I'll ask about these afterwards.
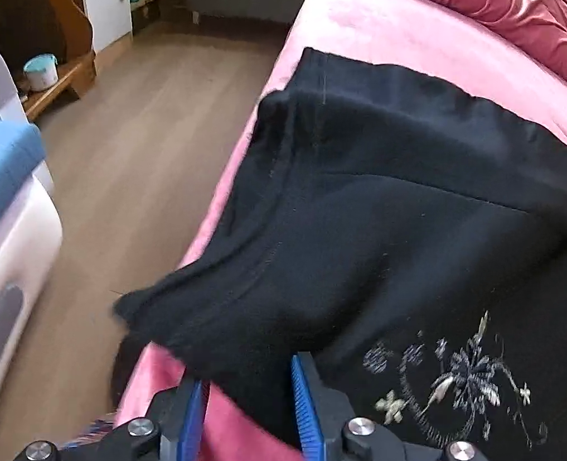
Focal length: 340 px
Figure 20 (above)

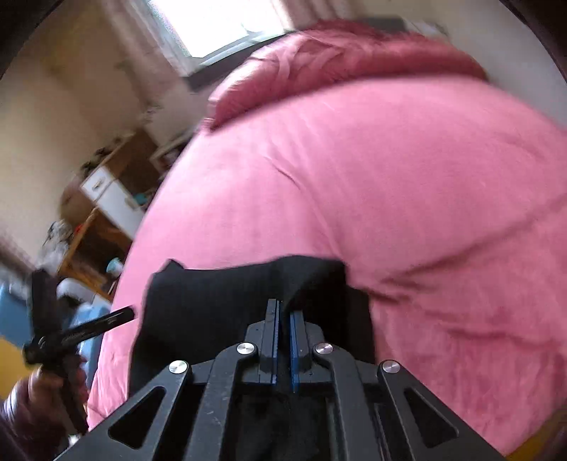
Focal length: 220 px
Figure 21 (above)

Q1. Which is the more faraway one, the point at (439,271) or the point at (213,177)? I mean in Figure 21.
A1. the point at (213,177)

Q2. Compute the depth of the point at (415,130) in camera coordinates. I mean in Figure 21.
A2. about 36.3 cm

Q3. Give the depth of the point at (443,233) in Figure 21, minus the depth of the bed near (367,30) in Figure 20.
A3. -25.1 cm

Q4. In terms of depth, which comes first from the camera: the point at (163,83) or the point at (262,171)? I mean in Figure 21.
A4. the point at (262,171)

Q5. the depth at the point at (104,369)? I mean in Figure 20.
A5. about 54.8 cm

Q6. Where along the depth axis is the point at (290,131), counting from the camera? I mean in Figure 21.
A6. about 55.4 cm

